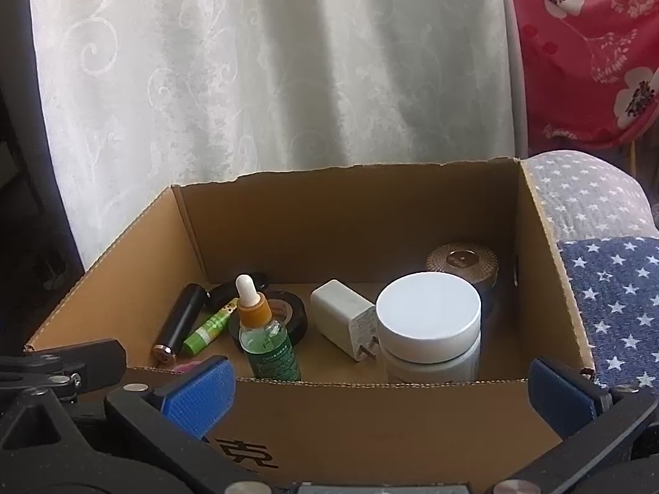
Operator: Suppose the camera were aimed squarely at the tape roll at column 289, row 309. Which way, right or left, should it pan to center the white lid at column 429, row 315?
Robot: right
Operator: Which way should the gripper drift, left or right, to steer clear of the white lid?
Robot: left
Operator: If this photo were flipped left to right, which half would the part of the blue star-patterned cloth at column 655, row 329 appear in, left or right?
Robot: left
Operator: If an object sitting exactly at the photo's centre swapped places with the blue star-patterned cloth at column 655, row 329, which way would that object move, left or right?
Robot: right
